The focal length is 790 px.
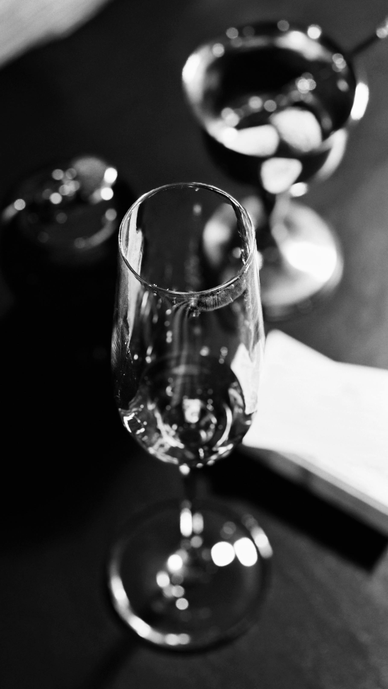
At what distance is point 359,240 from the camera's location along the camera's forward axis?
2.02 ft

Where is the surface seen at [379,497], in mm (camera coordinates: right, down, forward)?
(115, 95, 487)

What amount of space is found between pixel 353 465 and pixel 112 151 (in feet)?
1.10

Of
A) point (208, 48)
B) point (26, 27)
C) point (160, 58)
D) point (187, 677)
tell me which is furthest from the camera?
point (26, 27)

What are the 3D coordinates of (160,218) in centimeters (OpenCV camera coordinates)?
(-2, -7, 42)

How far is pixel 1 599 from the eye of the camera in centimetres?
49

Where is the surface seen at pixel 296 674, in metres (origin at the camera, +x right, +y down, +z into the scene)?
(0.06, 0.19, 0.46)

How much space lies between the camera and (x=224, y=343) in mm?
424

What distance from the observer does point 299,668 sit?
466mm

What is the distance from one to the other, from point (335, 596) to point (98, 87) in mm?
472

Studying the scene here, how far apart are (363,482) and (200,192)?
0.21 m

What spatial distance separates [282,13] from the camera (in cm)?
74

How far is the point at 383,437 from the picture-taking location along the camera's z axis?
0.51 m

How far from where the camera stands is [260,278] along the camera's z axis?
61 centimetres

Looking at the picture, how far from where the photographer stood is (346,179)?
25.2 inches

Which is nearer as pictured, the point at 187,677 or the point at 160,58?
the point at 187,677

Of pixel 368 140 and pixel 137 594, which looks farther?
pixel 368 140

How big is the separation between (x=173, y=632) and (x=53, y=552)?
0.30ft

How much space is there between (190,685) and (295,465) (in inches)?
5.8

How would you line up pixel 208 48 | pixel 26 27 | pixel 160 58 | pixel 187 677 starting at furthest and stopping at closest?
pixel 26 27 > pixel 160 58 > pixel 208 48 > pixel 187 677

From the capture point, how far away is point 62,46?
0.72 meters

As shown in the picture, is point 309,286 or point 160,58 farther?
point 160,58

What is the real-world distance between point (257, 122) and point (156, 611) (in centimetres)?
34
